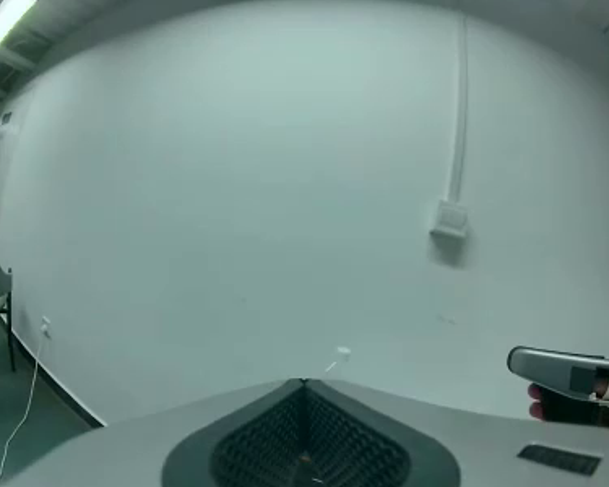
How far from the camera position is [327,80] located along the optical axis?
0.723 metres

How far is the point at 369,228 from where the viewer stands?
659mm

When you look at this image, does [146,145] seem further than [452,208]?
Yes

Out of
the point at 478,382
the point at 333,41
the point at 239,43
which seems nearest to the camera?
the point at 478,382

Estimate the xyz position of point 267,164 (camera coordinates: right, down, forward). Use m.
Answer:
(-0.115, -0.244, 0.740)

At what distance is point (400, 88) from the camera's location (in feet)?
2.195

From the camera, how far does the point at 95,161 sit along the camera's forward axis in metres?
0.941

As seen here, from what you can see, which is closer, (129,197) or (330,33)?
(330,33)

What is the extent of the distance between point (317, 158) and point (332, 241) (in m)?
0.250

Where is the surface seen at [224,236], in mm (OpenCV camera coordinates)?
(-249, -24, 751)

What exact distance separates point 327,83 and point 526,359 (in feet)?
2.782

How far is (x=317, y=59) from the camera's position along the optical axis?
737mm

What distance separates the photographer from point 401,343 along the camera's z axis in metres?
0.615

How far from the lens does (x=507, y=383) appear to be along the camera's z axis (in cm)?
53.4

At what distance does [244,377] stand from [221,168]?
68.1 cm

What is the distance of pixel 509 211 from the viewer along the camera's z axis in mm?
576

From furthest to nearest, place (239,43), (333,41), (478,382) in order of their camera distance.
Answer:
1. (239,43)
2. (333,41)
3. (478,382)

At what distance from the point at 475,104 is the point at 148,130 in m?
1.184

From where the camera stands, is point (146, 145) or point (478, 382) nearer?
point (478, 382)

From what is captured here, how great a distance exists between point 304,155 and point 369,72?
0.357m

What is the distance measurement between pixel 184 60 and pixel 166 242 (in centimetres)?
78.9

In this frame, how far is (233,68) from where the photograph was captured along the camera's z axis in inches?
31.74

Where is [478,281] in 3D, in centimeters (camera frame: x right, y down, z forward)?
(47.8, 10.0, 58.4)
